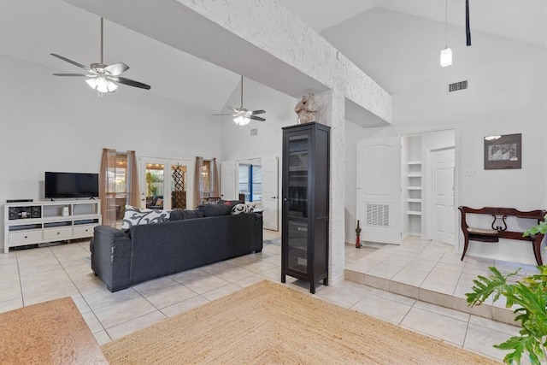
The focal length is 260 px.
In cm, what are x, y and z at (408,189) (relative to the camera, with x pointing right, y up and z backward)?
(310, -16, -595)

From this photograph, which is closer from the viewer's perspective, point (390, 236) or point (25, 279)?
point (25, 279)

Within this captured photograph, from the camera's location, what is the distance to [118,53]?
5.98 metres

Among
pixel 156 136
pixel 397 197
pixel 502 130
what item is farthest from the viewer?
pixel 156 136

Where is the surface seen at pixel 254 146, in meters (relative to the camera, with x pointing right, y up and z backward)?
(-0.59, 1.11, -7.98)

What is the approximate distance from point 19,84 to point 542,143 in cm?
938

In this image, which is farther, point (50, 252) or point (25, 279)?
point (50, 252)

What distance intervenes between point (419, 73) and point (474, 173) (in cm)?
200

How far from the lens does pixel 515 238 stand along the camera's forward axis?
12.3ft

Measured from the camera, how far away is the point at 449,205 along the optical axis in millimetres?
5332

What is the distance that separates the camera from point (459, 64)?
431 cm

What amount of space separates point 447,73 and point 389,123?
119 cm

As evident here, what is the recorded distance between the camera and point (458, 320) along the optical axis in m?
2.53

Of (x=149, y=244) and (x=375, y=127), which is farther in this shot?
(x=375, y=127)

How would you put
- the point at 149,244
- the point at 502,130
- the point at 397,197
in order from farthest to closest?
the point at 397,197
the point at 502,130
the point at 149,244

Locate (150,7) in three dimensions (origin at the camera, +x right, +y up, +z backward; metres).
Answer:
(-0.86, 1.23, -1.82)

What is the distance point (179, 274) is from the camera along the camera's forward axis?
3744 mm

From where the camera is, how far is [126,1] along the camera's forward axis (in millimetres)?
1762

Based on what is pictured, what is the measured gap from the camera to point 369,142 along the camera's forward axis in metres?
5.25

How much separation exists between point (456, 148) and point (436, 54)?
1628 millimetres

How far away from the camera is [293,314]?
2.62m

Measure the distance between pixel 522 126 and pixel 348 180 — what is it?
2888 mm

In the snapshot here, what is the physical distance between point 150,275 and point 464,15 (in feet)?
18.7
